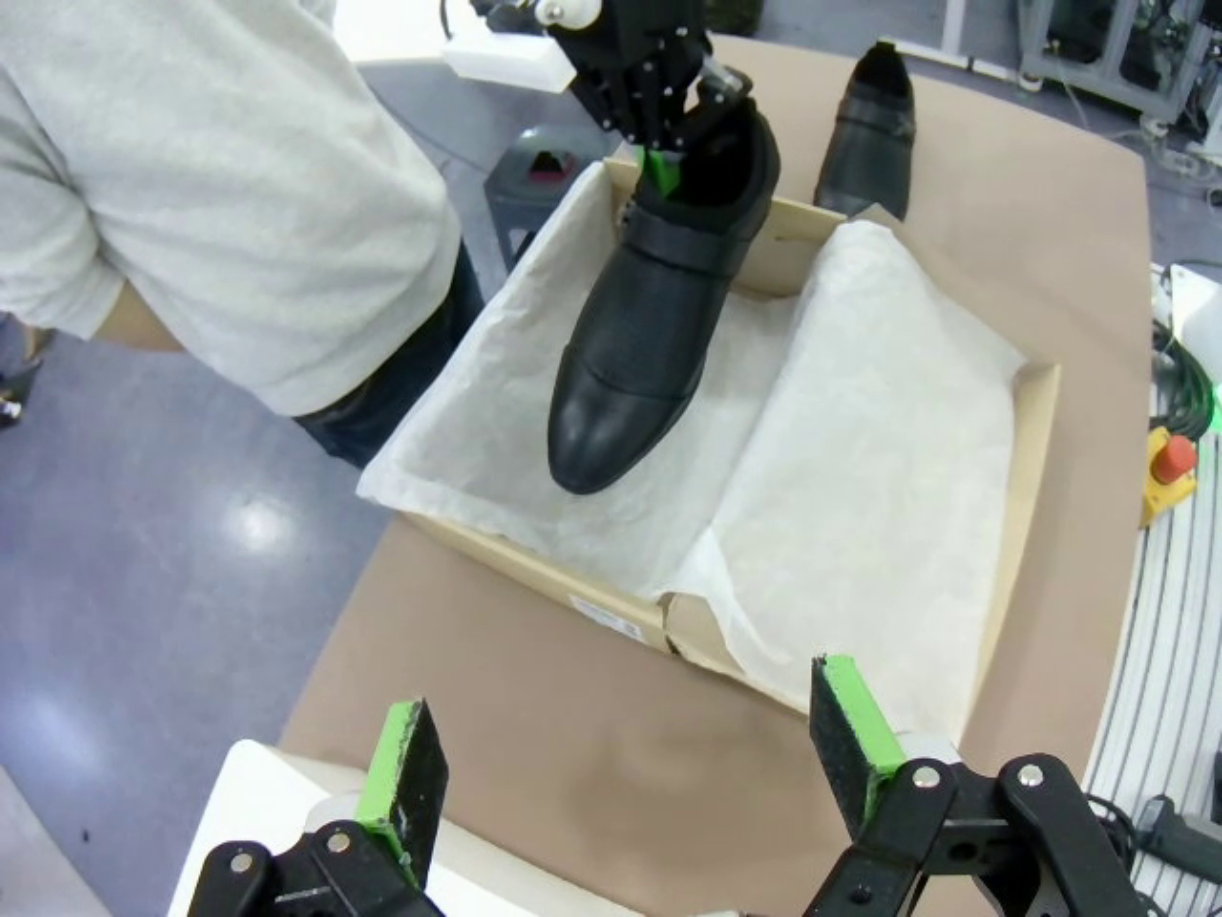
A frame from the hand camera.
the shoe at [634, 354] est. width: 75 millimeters
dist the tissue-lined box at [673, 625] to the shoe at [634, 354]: 156 millimeters
